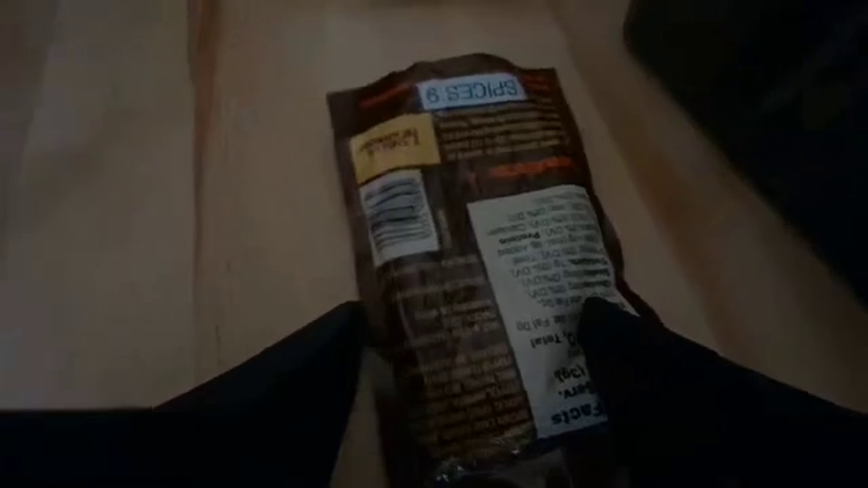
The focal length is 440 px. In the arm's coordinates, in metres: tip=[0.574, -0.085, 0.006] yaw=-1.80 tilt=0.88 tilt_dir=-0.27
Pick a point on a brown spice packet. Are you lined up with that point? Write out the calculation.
Brown spice packet: at (461, 204)
Where the gripper would land if it went straight down: (477, 324)
Error right in the image ≈ -0.006 m
Error up in the image ≈ 0.019 m
Image right, in the arm's axes = (cos(yaw), sin(yaw)) = (cos(-1.80), sin(-1.80)) = (-0.227, -0.974)
Image up, in the arm's axes = (-sin(yaw), cos(yaw)) = (0.974, -0.227)
Move = error right · image right + error up · image up = -0.006 · (-0.227, -0.974) + 0.019 · (0.974, -0.227) = (0.020, 0.002) m
New position = tip + move = (0.574, -0.085) + (0.020, 0.002) = (0.594, -0.083) m
Length of the move = √(0.020² + 0.002²) = 0.02010 m
Lined up (within 0.02 m)? 0.02010 ≥ 0.02, so no
